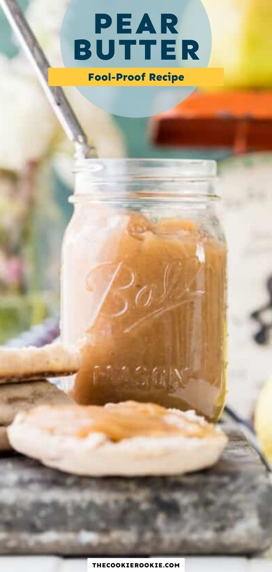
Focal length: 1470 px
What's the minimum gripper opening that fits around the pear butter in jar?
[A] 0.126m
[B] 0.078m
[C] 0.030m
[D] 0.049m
[B]
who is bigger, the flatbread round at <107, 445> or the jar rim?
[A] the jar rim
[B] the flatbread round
[B]
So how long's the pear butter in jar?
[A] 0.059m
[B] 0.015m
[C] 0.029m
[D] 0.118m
[D]
